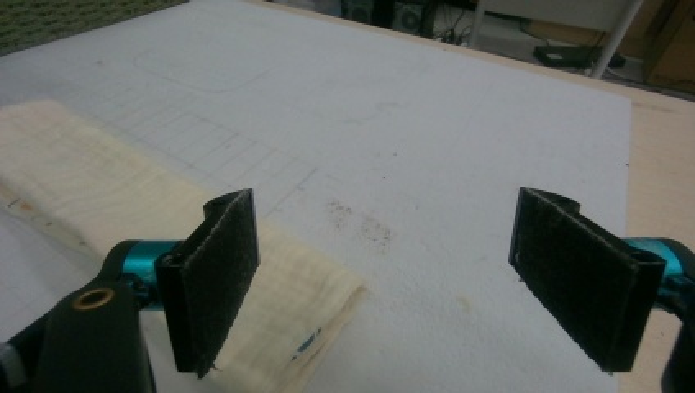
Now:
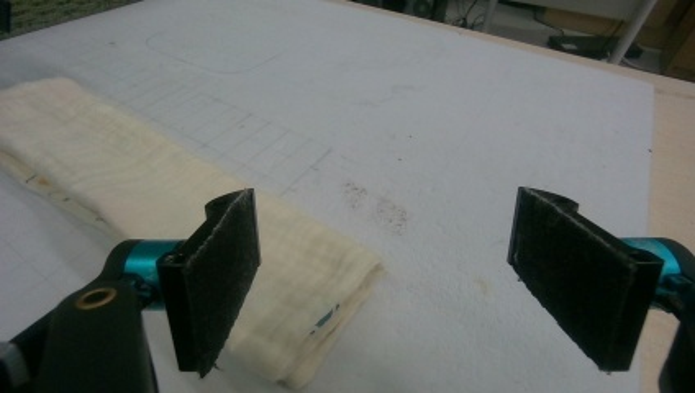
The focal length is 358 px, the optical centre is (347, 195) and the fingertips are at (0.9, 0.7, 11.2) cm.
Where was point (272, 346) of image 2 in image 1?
[254, 372]
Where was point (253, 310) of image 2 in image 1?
[236, 335]
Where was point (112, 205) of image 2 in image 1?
[95, 230]
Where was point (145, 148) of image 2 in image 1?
[130, 170]
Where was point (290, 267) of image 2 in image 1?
[274, 290]
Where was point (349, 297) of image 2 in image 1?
[332, 319]
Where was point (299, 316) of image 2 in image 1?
[281, 341]
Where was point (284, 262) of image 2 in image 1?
[267, 285]
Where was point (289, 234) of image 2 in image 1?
[273, 256]
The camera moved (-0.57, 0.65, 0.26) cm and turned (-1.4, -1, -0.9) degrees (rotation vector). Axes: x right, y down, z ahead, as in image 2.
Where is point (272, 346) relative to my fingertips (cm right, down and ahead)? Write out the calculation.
Same point in image 1: (254, 372)
Lens distortion: small
Without the rotation = (254, 372) rotated by (1.4, 1, 0.9) degrees = (259, 359)
Disparity in x = 259 - 272 = -13 px
Pixels from centre = 259 - 347 = -88 px
Depth = (focal length × move right - pixels from centre × move ahead) / disparity = (358 × (-0.57) - (-88) × 0.26) / (-13) = (-204.06 - (-22.88)) / (-13) = -181.18 / (-13) = 13.9 cm
Right of the camera = (x - centre x) × depth / focal length = (272 - 347) × 13.9 / 358 = -2.9 cm
Down from the camera = (y - centre y) × depth / focal length = (346 - 195) × 13.9 / 358 = 5.9 cm
From the fingertips = (right, down, depth) - fingertips = (-2.9, 5.9, 13.9) - (0.9, 0.7, 11.2) = (-3.8, 5.2, 2.7) cm
If I closed now, would that point be between the fingertips? no
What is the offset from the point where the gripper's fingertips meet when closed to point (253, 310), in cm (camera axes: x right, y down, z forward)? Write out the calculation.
Same point in image 1: (236, 335)
Lens distortion: small
Without the rotation = (236, 335) rotated by (1.4, 1, 0.9) degrees = (242, 323)
Disparity in y = 323 - 310 = 13 px
Pixels from centre = 323 - 195 = 128 px
Depth = (focal length × move down - pixels from centre × move ahead) / disparity = (358 × 0.65 - 128 × 0.26) / 13 = (232.7 - 33.28) / 13 = 199.42 / 13 = 15.3 cm
Right of the camera = (x - centre x) × depth / focal length = (253 - 347) × 15.3 / 358 = -4.0 cm
Down from the camera = (y - centre y) × depth / focal length = (310 - 195) × 15.3 / 358 = 4.9 cm
From the fingertips = (right, down, depth) - fingertips = (-4.0, 4.9, 15.3) - (0.9, 0.7, 11.2) = (-4.9, 4.2, 4.1) cm
If I closed now, would that point be between the fingertips? no
